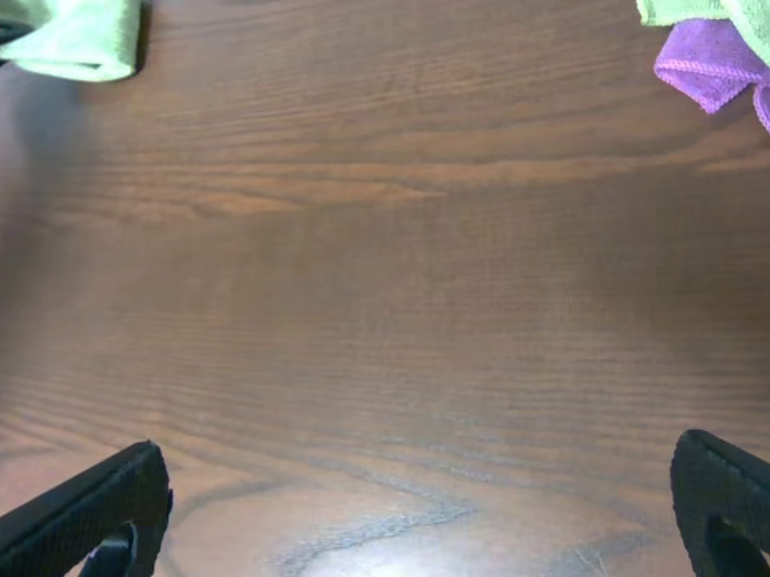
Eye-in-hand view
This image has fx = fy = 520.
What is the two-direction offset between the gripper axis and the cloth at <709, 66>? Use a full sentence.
The in-plane displacement from the gripper axis to the cloth at <709, 66> amounts to 159 mm right and 64 mm up.
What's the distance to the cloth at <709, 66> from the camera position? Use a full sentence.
The cloth at <709, 66> sits 274 mm from the camera.
